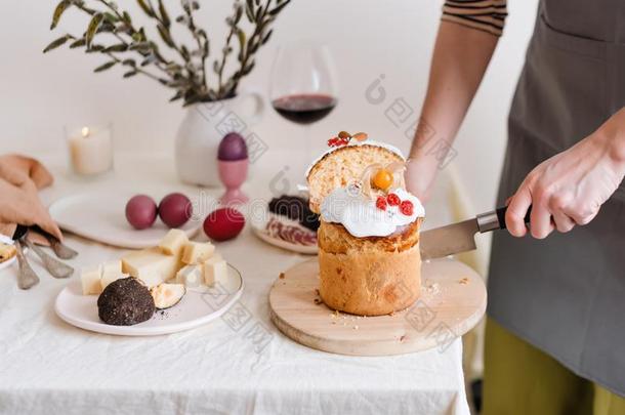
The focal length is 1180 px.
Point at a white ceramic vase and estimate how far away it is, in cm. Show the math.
Location: (211, 134)
Edges: (178, 177), (250, 92)
Size in pixels = sqrt((250 - 178)^2 + (177 - 92)^2) = 111 px
Real size ≈ 15.7 cm
Distance = focal length * real size / size in pixels = 1180 * 15.7 / 111 = 166.9 cm
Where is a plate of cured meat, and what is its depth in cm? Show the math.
Location: (288, 224)
Edges: (258, 215), (316, 237)
Size in pixels = sqrt((316 - 258)^2 + (237 - 215)^2) = 62 px
Real size ≈ 7.9 cm
Distance = focal length * real size / size in pixels = 1180 * 7.9 / 62 = 150.4 cm
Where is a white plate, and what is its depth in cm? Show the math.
Location: (161, 320)
Edges: (58, 316), (239, 297)
Size in pixels = sqrt((239 - 58)^2 + (316 - 297)^2) = 182 px
Real size ≈ 20.1 cm
Distance = focal length * real size / size in pixels = 1180 * 20.1 / 182 = 130.3 cm
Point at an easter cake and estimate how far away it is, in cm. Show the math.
Location: (366, 226)
Edges: (353, 134), (378, 315)
Size in pixels = sqrt((378 - 353)^2 + (315 - 134)^2) = 183 px
Real size ≈ 19.9 cm
Distance = focal length * real size / size in pixels = 1180 * 19.9 / 183 = 128.3 cm
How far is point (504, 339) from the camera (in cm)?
163.7
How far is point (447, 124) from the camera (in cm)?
156.6
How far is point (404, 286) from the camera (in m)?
1.299
